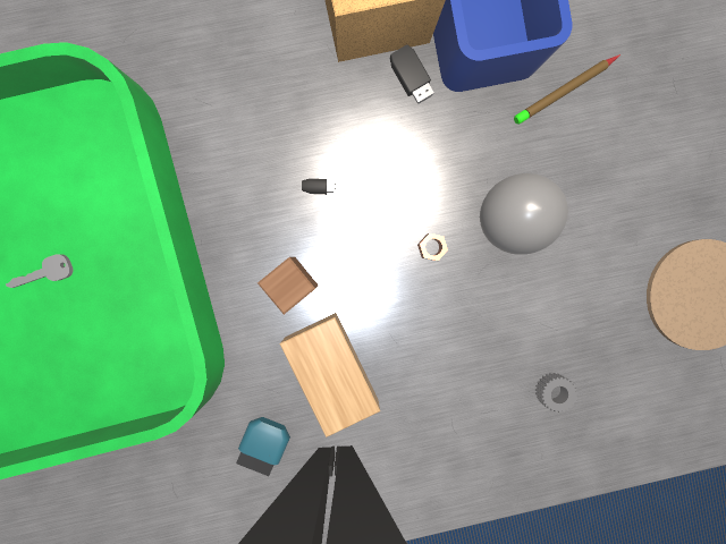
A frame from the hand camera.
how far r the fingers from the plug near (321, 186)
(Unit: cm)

About 17.6 cm

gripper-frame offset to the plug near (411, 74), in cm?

4.9 cm right, 22.4 cm up, 11.4 cm forward

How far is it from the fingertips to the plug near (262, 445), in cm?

About 13.3 cm

